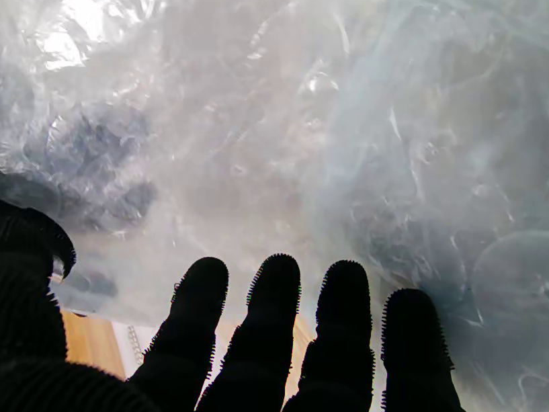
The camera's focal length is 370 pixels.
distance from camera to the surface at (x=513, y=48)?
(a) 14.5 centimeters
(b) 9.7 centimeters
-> (b)
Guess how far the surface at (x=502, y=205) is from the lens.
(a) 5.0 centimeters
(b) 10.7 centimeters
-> (b)
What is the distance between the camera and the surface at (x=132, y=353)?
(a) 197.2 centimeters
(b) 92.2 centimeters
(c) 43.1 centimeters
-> (c)
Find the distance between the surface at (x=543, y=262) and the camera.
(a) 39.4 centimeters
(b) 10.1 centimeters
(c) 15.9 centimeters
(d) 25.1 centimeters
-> (b)
